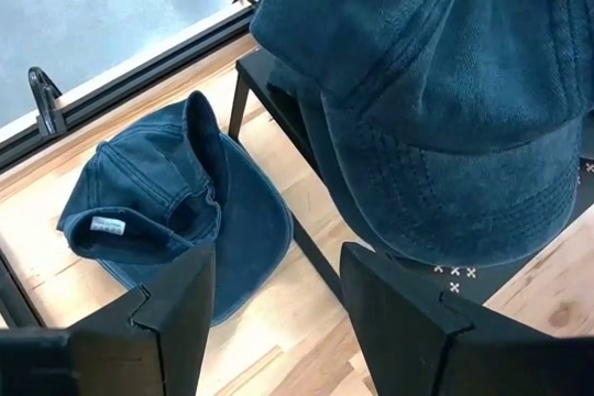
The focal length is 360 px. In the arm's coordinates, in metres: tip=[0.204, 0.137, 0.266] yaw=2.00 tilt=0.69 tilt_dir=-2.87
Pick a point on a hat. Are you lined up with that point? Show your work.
Hat: pixel (173, 191)
Spot straight below the gripper: (224, 304)
Error right in the image ≈ -0.053 m
Error up in the image ≈ 0.105 m
Image right, in the arm's axes = (cos(yaw), sin(yaw)) = (cos(2.00), sin(2.00)) = (-0.416, 0.909)
Image up, in the arm's axes = (-sin(yaw), cos(yaw)) = (-0.909, -0.416)
Move = error right × image right + error up × image up = -0.053 × (-0.416, 0.909) + 0.105 × (-0.909, -0.416) = (-0.073, -0.092) m
Goal = tip + move = (0.204, 0.137) + (-0.073, -0.092) = (0.131, 0.045) m
Length of the move = √((-0.073)² + (-0.092)²) = 0.117 m
Lined up (within 0.02 m)? 0.117 ≥ 0.02, so no
